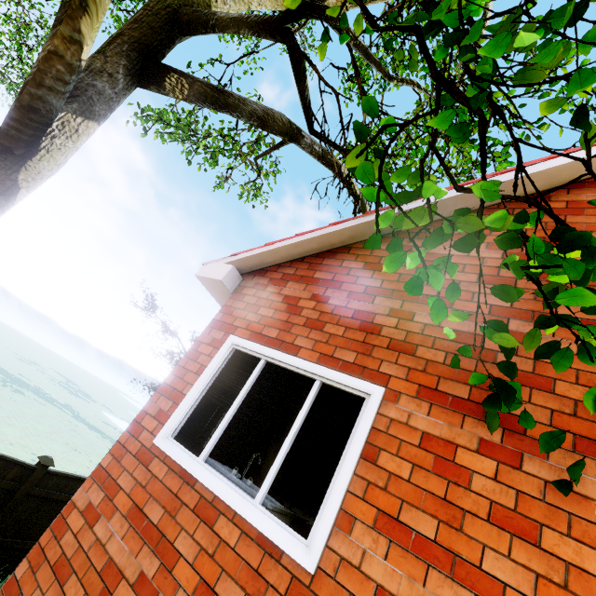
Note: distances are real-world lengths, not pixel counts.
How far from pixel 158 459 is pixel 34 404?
2670cm

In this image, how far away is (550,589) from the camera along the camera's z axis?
5.32ft

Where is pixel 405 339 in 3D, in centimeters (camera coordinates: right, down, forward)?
(105, 40, 290)

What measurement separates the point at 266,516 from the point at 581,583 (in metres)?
1.92

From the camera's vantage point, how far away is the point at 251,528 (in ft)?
7.56

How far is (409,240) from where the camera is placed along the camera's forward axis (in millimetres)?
3783

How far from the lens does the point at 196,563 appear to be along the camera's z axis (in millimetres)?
2277

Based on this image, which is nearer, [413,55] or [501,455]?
[501,455]

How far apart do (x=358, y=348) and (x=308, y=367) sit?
1.76 ft

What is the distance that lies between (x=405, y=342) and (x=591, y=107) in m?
5.83

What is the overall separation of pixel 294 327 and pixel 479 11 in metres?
2.89

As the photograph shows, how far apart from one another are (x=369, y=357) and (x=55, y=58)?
412 centimetres

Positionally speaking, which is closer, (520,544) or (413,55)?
(520,544)

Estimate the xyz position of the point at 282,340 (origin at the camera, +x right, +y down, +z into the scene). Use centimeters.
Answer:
(-18, 49, 344)

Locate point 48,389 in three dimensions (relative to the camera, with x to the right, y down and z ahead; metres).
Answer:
(-25.85, 9.52, 30.92)

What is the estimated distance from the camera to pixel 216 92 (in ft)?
13.6

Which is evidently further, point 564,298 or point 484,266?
point 484,266

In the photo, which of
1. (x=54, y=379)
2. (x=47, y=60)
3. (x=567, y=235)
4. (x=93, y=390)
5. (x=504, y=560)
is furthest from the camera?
(x=93, y=390)

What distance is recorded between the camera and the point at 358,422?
255cm

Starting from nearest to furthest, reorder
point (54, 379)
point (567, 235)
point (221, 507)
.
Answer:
1. point (567, 235)
2. point (221, 507)
3. point (54, 379)

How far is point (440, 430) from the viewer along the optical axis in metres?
2.29

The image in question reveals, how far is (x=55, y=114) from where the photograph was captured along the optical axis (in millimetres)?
3086

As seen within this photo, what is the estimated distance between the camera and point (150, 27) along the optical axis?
356 centimetres
